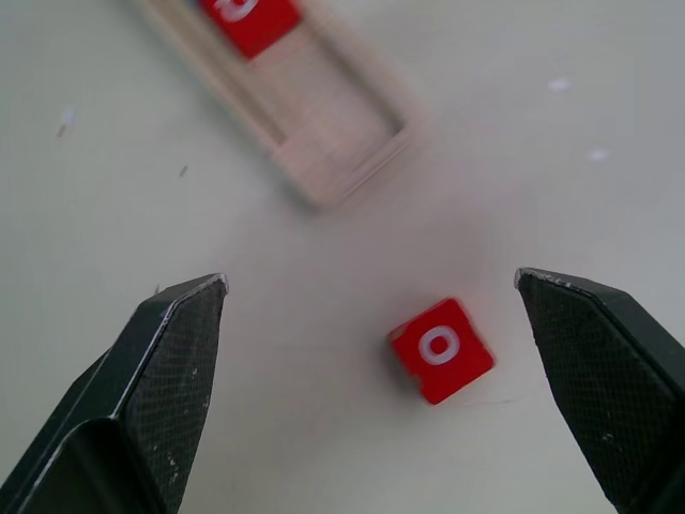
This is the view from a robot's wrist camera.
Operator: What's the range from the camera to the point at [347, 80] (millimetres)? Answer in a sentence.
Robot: From the viewpoint of this photo, the point at [347, 80] is 178 mm away.
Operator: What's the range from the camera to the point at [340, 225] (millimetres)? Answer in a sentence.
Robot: From the viewpoint of this photo, the point at [340, 225] is 170 mm away.
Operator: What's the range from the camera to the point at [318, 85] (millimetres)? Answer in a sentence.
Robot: From the viewpoint of this photo, the point at [318, 85] is 178 mm away.
